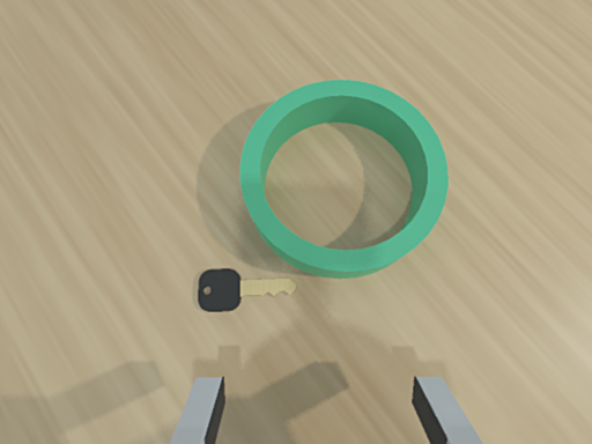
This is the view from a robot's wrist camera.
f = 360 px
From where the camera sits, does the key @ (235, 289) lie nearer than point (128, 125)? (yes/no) Yes.
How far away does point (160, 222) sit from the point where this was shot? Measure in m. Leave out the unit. 0.183
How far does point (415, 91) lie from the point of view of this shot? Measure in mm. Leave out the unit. 202
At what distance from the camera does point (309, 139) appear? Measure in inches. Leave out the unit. 7.7
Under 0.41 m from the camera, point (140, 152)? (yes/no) Yes.
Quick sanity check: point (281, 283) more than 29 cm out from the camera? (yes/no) No.
